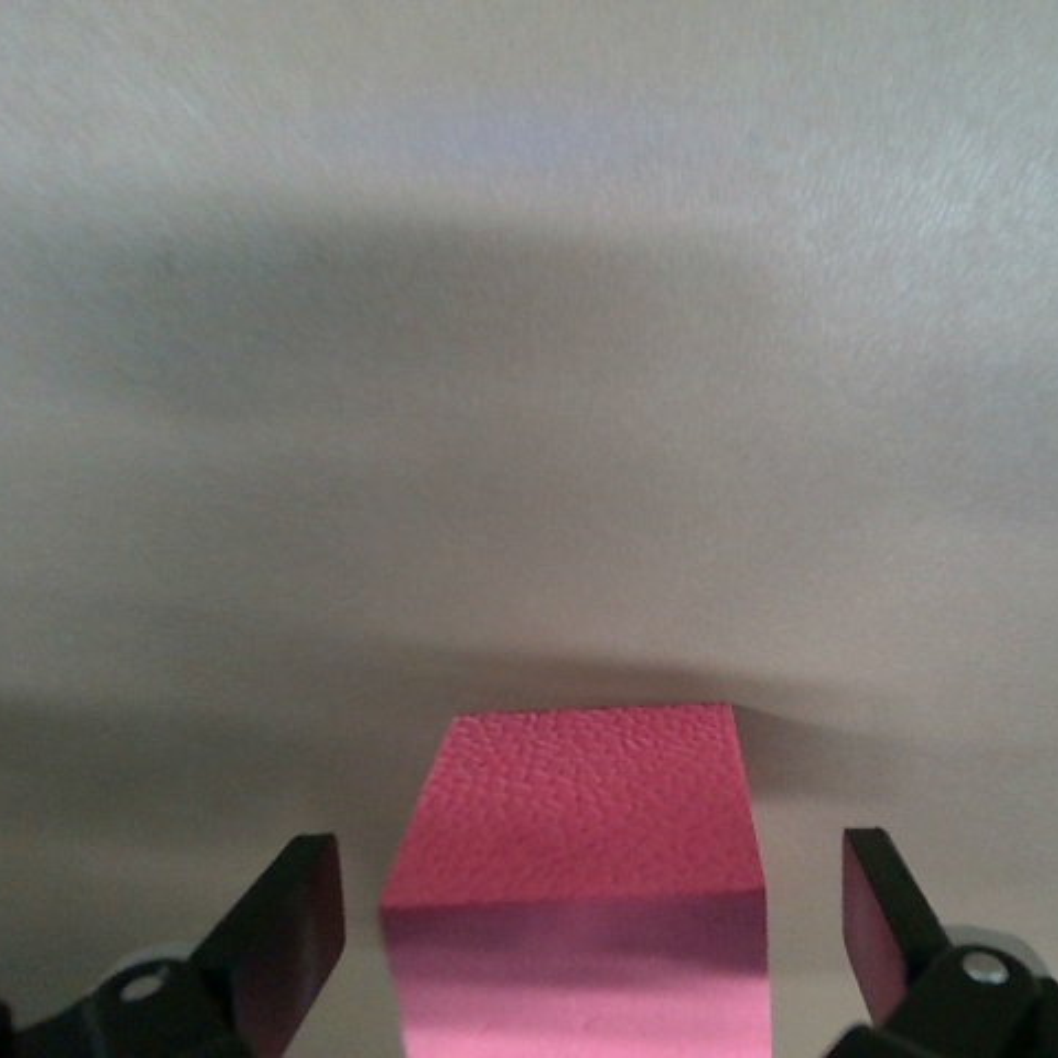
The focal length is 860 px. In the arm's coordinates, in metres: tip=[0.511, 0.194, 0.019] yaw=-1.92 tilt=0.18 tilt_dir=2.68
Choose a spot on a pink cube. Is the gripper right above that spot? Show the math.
Pink cube: pixel (574, 913)
Spot straight below the gripper: (595, 842)
Offset right in the picture ≈ -0.001 m
Offset up in the picture ≈ 0.010 m, ignoring height (the point only appears below the landing spot because of the viewpoint)
Picture right, in the arm's axes = (cos(yaw), sin(yaw)) = (cos(-1.92), sin(-1.92)) = (-0.342, -0.940)
Picture up, in the arm's axes = (-sin(yaw), cos(yaw)) = (0.940, -0.342)
Move = offset right * picture right + offset up * picture up = -0.001 * (-0.342, -0.940) + 0.010 * (0.940, -0.342) = (0.010, -0.002) m
Goal = tip + move = (0.511, 0.194) + (0.010, -0.002) = (0.521, 0.192) m
Length of the move = sqrt(0.010^2 + (-0.002)^2) = 0.010 m
Lined up (within 0.02 m)? 0.010 < 0.02, so yes
